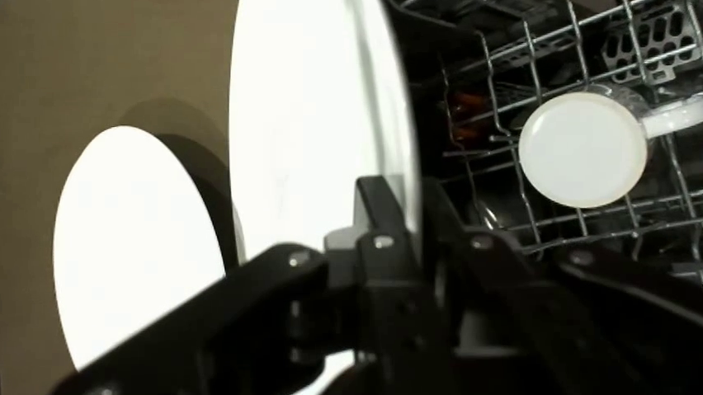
How far away does pixel (693, 89) sit from the point where this was shot (m)? -> roughly 0.496 meters
distance from camera to pixel (534, 344) (m)? -> roughly 0.096 meters
Verify: pixel (219, 179) has smaller depth from the camera than pixel (385, 378). -> no
